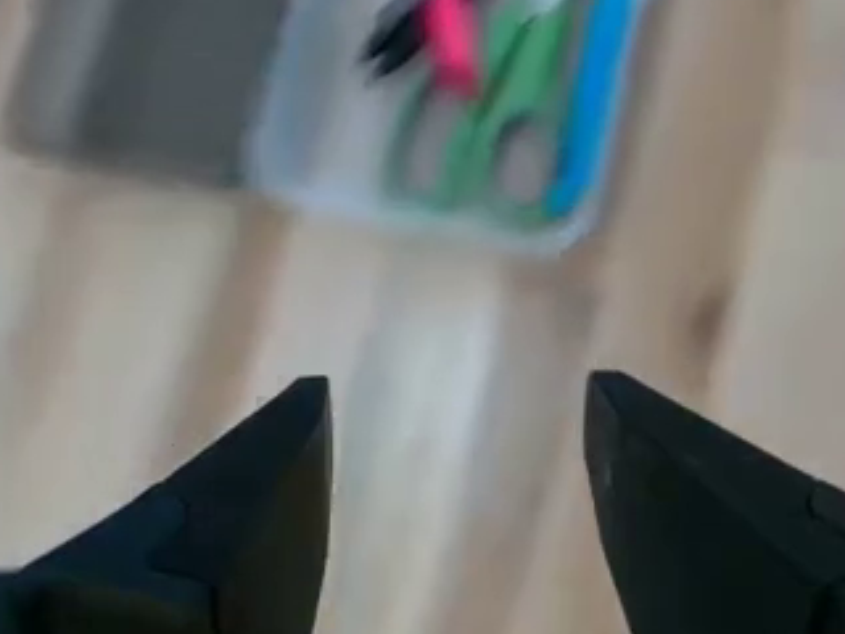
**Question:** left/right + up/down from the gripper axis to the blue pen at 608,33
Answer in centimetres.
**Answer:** right by 7.0 centimetres, up by 2.9 centimetres

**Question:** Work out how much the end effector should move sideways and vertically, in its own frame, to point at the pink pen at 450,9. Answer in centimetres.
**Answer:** right by 1.3 centimetres, up by 3.6 centimetres

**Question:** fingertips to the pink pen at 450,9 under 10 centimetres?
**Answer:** no

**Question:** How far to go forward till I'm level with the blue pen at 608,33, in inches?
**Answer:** 9.0 inches

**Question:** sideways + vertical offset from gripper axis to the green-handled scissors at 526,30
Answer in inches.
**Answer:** right by 1.7 inches, up by 1.1 inches

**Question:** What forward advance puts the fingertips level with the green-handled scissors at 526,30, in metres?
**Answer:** 0.248 metres

